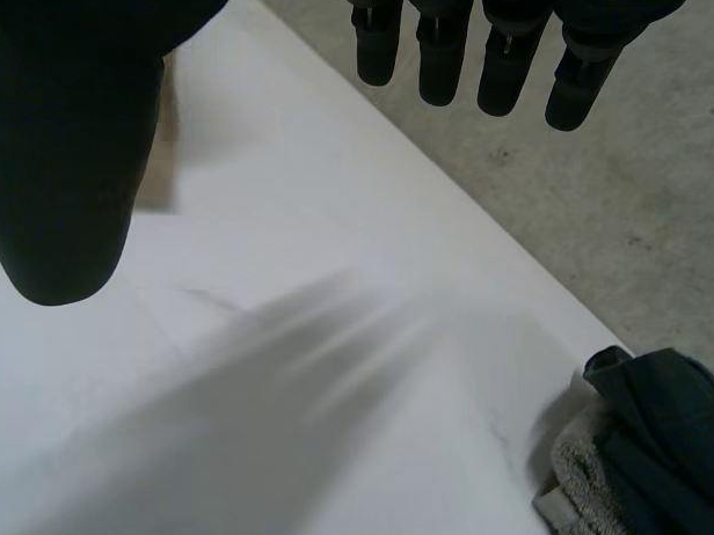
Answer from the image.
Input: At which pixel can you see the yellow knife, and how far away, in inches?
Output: Not in this picture
Input: How far into the scene is the spot at pixel column 680, row 386, counting from the camera? Answer in inches.
Output: 9.3 in
Input: Depth estimate for the spot at pixel column 526, row 420, please. Answer in inches.
Output: 13.6 in
